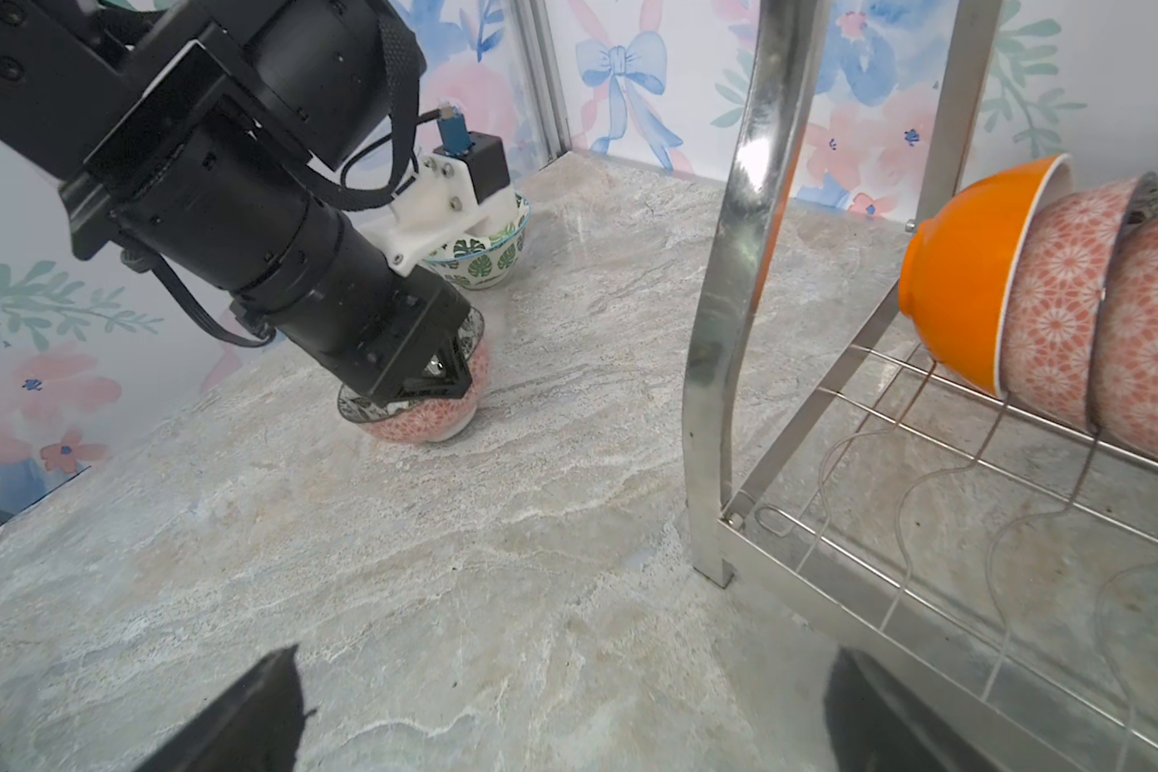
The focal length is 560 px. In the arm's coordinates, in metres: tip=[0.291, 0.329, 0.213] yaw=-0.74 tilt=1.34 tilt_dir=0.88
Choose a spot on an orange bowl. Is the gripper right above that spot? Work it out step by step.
Orange bowl: pixel (959, 278)
Going straight down, the gripper lands: below the image
Gap right in the image ≈ 0.183 m
Gap up in the image ≈ 0.191 m
Image right, in the arm's axes = (cos(yaw), sin(yaw)) = (cos(-0.74), sin(-0.74)) = (0.738, -0.674)
Image up, in the arm's axes = (-sin(yaw), cos(yaw)) = (0.674, 0.738)
Move = gap right × image right + gap up × image up = 0.183 × (0.738, -0.674) + 0.191 × (0.674, 0.738) = (0.264, 0.018) m
Target = tip + move = (0.291, 0.329) + (0.264, 0.018) = (0.555, 0.347) m
Distance to move = √(0.264² + 0.018²) = 0.265 m
Lined up (within 0.02 m)? 0.265 ≥ 0.02, so no
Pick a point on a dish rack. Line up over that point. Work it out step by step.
Dish rack: pixel (753, 210)
Going straight down, the gripper lands: below the image
Gap right in the image ≈ 0.069 m
Gap up in the image ≈ 0.142 m
Image right, in the arm's axes = (cos(yaw), sin(yaw)) = (cos(-0.74), sin(-0.74)) = (0.738, -0.674)
Image up, in the arm's axes = (-sin(yaw), cos(yaw)) = (0.674, 0.738)
Move = gap right × image right + gap up × image up = 0.069 × (0.738, -0.674) + 0.142 × (0.674, 0.738) = (0.147, 0.058) m
Target = tip + move = (0.291, 0.329) + (0.147, 0.058) = (0.438, 0.387) m
Distance to move = √(0.147² + 0.058²) = 0.158 m
Already lined up (within 0.02 m)? 0.158 ≥ 0.02, so no
